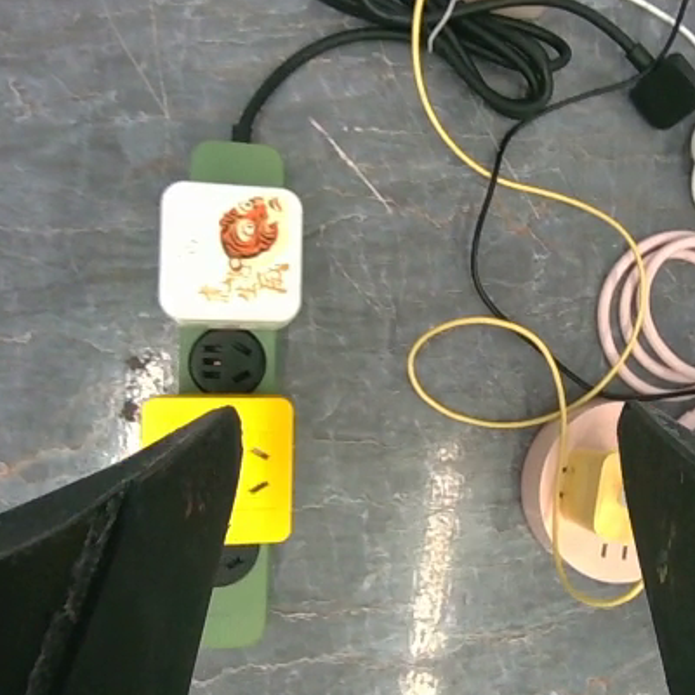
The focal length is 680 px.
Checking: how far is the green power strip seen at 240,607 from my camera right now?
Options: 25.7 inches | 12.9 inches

12.9 inches

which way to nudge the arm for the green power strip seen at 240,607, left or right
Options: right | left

left

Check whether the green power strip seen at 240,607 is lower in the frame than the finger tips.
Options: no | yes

yes

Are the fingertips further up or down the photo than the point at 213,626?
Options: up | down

up

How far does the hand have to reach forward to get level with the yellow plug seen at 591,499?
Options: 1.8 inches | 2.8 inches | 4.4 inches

2.8 inches

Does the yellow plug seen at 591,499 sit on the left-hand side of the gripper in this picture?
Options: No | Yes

No

